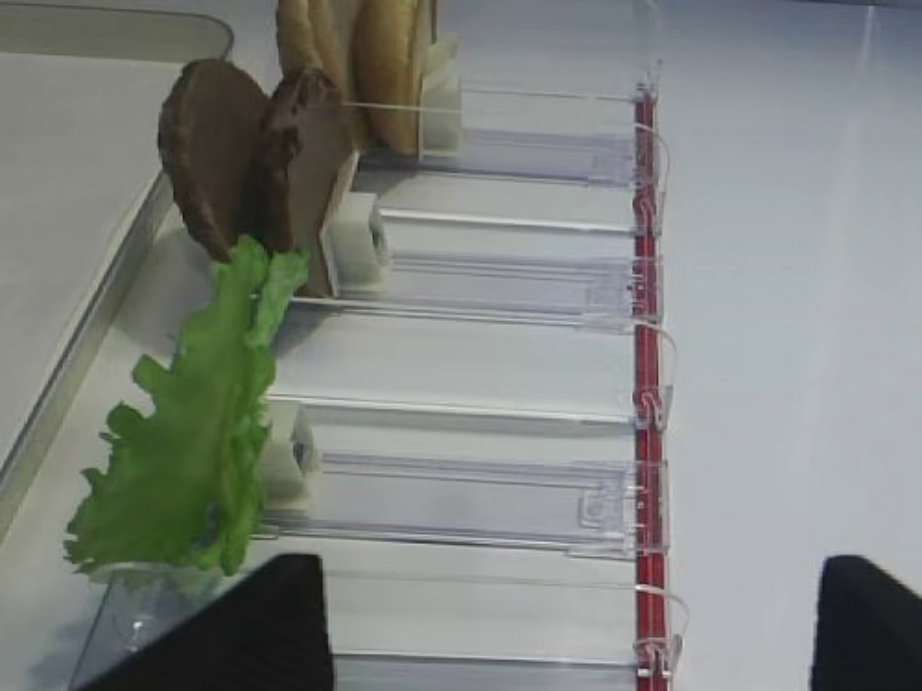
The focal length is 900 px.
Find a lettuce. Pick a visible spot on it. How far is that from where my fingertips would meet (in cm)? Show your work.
Where the fingertips would meet: pixel (575, 598), depth ≈ 12.2 cm
Lettuce: pixel (177, 492), depth ≈ 24.5 cm
Forward = object depth - fingertip depth = 24.5 - 12.2 = 12.3 cm
Right of the fingertips ≈ -10.8 cm
Down from the fingertips ≈ -0.4 cm
Straight-line distance = √(forward² + right² + down²) = √(12.3² + (-10.8)² + (-0.4)²) = 16.4 cm
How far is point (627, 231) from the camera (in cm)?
43.7
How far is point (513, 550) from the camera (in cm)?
32.5
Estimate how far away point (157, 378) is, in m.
0.234
